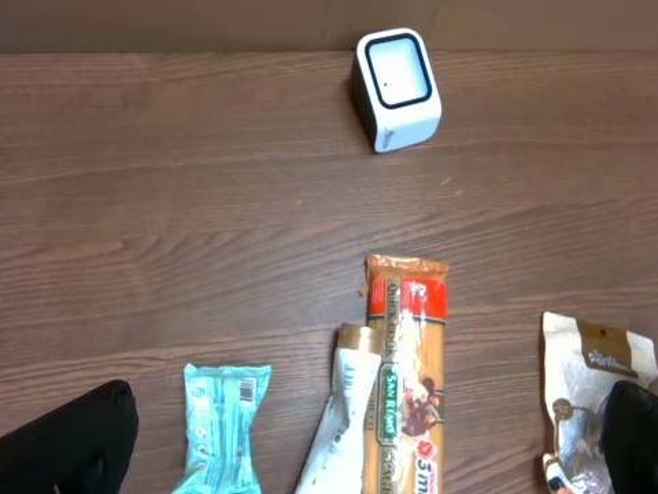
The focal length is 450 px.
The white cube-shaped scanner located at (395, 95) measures 0.10 metres across.
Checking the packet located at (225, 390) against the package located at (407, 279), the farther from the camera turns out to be the package.
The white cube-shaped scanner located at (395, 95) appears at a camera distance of 0.53 metres.
